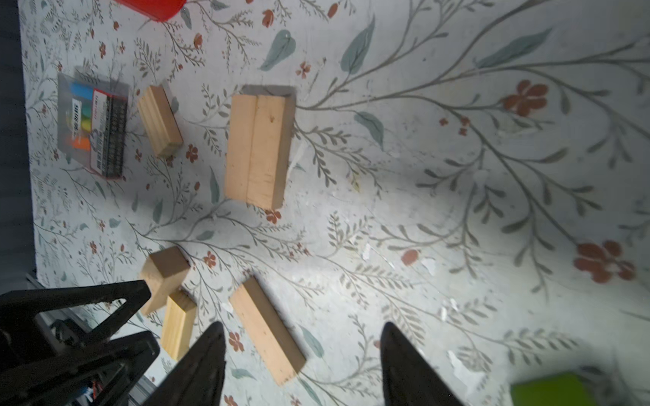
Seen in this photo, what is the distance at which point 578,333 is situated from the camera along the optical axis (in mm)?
133

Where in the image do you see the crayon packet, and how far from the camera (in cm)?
[94, 126], 27.0 cm

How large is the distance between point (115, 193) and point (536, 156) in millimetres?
402

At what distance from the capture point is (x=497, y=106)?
0.434 ft

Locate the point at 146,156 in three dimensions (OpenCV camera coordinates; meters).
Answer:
(-0.196, -0.048, 0.262)

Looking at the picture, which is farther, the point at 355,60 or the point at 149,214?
the point at 149,214

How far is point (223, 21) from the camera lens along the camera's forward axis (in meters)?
0.20

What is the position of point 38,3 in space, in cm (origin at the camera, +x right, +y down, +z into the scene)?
(-44.1, -28.9, 34.0)

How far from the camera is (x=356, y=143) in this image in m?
0.16

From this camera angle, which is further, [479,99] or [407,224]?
[407,224]

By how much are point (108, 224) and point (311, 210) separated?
0.31 metres

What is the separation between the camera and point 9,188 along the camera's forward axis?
45.1 cm

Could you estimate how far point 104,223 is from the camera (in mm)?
319

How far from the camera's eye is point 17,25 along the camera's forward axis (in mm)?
420

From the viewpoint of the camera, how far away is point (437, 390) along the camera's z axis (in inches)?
2.76

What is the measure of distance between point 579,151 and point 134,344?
0.745 ft

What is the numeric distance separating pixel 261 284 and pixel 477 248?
157 mm

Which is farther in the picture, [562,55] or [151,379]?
[151,379]
